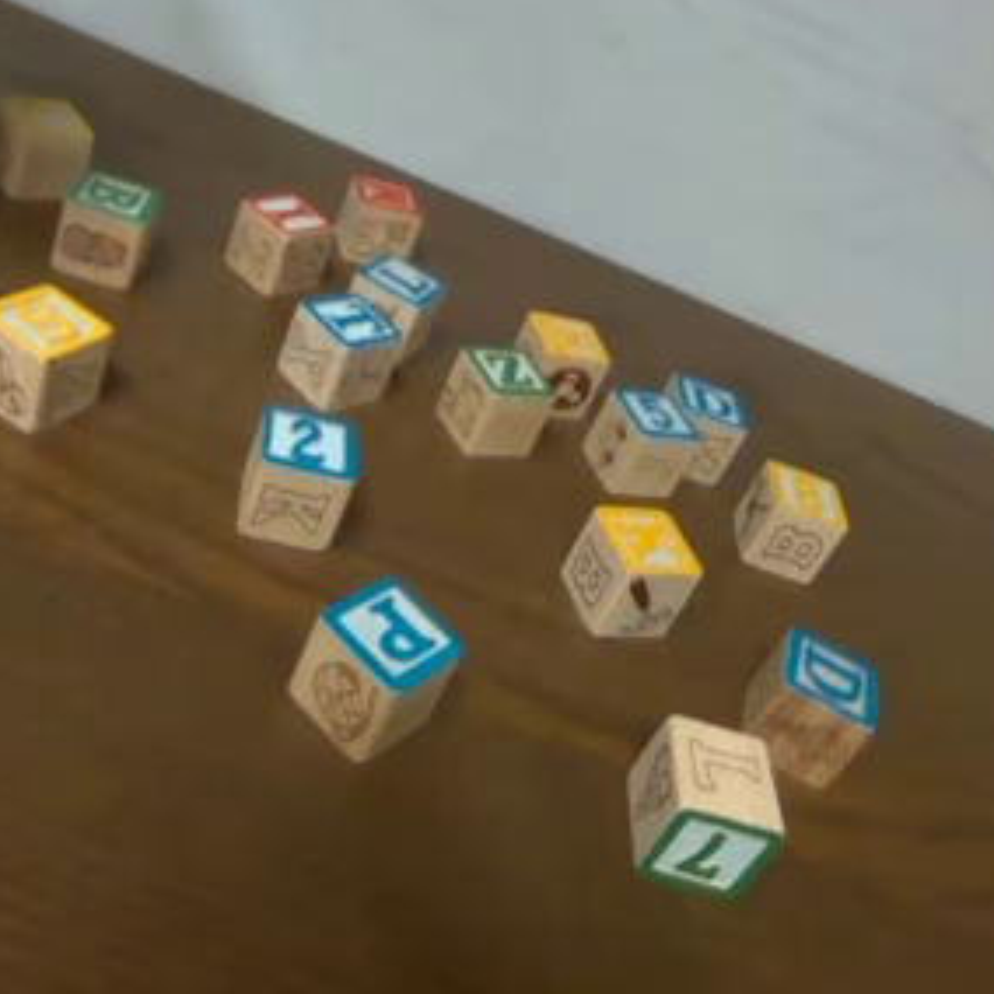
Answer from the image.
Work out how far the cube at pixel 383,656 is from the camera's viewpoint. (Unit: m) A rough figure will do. About 0.29 meters
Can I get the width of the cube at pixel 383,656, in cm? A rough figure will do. About 4 centimeters
